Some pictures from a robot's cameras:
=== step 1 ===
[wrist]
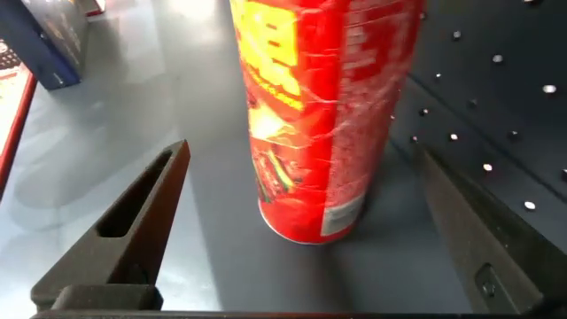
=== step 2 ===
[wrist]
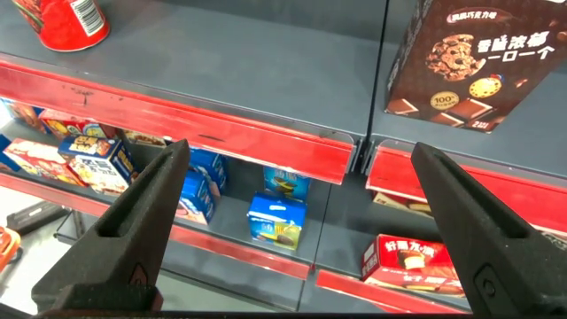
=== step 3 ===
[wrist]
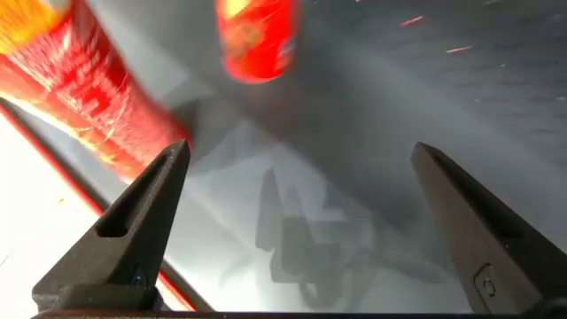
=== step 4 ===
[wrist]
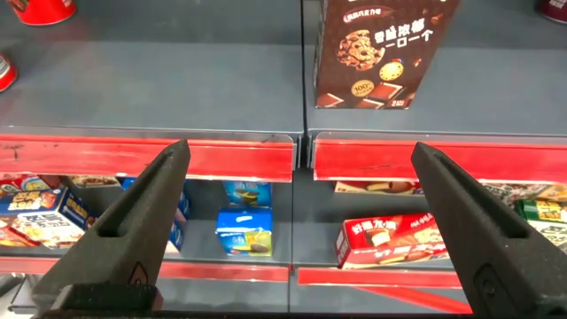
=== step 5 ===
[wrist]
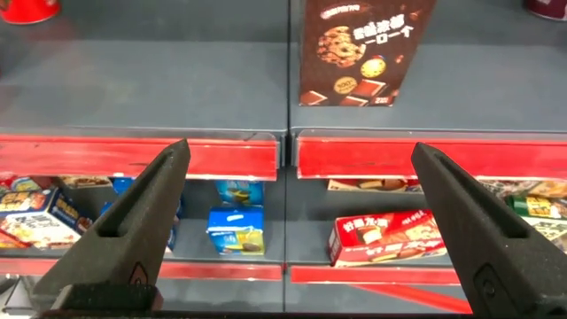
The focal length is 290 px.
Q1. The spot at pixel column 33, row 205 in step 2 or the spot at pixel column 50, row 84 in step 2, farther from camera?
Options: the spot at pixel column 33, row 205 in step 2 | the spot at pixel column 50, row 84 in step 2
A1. the spot at pixel column 33, row 205 in step 2

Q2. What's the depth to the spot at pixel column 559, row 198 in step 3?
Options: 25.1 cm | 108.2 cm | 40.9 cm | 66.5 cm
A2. 25.1 cm

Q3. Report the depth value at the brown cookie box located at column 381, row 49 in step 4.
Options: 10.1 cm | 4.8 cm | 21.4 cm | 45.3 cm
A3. 21.4 cm

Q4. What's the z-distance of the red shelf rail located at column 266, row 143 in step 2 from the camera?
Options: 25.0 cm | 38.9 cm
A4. 25.0 cm

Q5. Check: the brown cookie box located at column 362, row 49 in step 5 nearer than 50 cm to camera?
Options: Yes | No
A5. Yes

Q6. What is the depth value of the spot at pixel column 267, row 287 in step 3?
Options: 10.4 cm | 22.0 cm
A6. 22.0 cm

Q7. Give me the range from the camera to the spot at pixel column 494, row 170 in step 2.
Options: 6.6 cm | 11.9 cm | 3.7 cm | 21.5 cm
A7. 21.5 cm

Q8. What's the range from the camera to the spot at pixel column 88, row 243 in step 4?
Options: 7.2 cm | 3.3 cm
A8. 7.2 cm

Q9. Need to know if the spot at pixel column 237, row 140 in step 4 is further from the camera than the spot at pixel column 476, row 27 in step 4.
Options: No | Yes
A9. No

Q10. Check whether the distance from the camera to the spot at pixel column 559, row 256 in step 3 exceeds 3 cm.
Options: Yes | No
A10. Yes

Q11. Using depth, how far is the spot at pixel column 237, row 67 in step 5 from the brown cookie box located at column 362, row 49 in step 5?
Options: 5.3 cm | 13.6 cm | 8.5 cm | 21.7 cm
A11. 13.6 cm

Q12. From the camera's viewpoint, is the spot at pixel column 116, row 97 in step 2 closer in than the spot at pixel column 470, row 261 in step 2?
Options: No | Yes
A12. No

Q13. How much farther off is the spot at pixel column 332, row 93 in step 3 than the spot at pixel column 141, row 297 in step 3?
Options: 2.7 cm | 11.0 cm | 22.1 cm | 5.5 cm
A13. 22.1 cm

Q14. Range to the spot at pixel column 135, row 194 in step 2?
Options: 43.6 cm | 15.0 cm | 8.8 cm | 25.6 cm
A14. 8.8 cm

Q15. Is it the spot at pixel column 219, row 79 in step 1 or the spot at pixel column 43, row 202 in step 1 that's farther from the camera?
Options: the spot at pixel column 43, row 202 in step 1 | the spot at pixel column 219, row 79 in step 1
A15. the spot at pixel column 219, row 79 in step 1

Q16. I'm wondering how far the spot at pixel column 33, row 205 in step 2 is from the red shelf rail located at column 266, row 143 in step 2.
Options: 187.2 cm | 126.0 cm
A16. 126.0 cm

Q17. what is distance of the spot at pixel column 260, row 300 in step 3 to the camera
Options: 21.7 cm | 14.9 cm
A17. 21.7 cm

